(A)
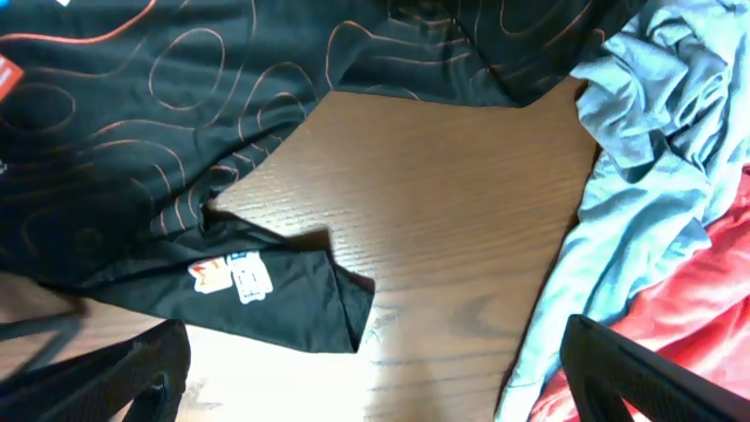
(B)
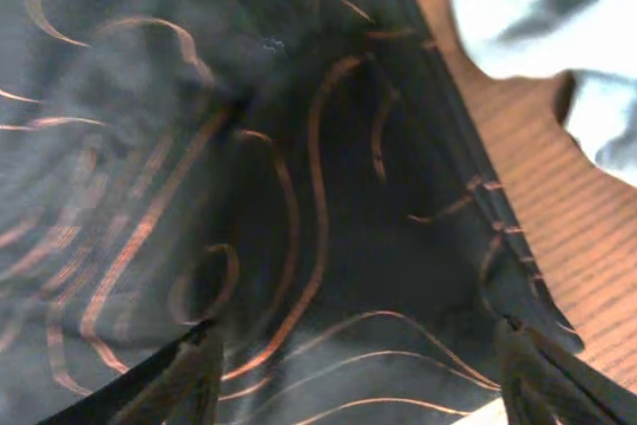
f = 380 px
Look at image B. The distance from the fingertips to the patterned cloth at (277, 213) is 2 inches.
